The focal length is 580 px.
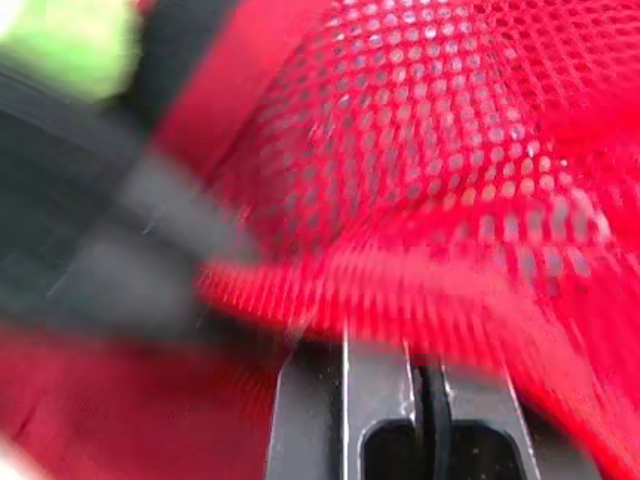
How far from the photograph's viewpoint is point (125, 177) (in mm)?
85

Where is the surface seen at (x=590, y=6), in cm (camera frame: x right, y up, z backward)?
(6.1, 5.3, -12.8)

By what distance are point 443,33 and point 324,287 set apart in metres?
0.075

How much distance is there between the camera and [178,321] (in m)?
0.081

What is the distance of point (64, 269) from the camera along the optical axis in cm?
7.8

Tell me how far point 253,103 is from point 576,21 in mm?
74

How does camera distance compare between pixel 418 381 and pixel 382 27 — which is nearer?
pixel 418 381

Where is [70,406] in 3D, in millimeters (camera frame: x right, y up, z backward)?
(-43, -28, -101)

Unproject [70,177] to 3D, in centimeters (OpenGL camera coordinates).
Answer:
(-3.6, 0.9, -8.3)

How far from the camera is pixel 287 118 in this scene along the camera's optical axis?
11.3cm

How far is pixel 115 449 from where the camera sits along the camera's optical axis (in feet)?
0.320

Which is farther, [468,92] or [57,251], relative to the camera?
[468,92]

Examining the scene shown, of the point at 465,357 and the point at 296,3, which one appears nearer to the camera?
the point at 465,357

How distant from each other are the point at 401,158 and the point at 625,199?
0.041 meters

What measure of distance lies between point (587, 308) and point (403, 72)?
2.28 inches

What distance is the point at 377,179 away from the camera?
10.4 centimetres

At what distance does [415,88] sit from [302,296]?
2.39 inches

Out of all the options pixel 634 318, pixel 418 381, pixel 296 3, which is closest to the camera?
pixel 418 381

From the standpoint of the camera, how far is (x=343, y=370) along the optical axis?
64 mm

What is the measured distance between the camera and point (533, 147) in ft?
0.354

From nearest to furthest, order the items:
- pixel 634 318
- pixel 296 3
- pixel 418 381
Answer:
pixel 418 381, pixel 634 318, pixel 296 3

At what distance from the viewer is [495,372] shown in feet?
0.213

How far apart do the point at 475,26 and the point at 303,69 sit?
1.55 inches
